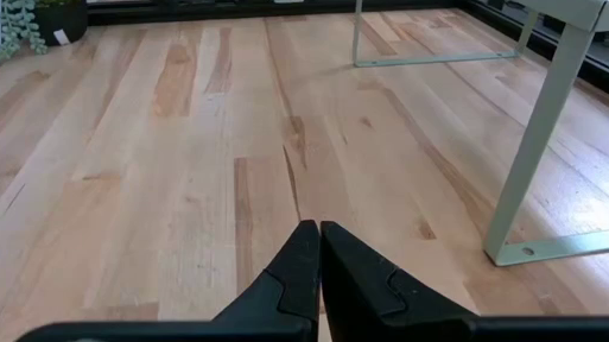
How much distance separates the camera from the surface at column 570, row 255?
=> 24.6 centimeters.
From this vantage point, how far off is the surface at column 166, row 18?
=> 64.1 centimeters.
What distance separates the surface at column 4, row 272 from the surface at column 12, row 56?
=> 42.2 centimeters.
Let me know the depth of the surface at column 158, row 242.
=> 24.9 centimeters.
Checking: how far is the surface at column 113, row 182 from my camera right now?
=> 29.9 centimeters.
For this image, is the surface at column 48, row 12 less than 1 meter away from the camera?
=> Yes.
